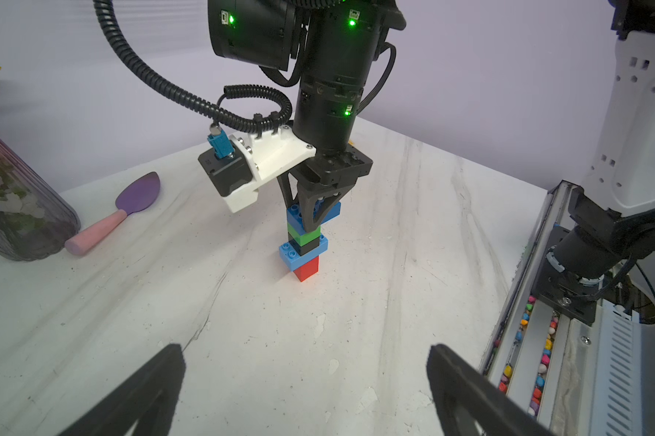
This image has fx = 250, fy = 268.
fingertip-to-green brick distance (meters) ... 0.221
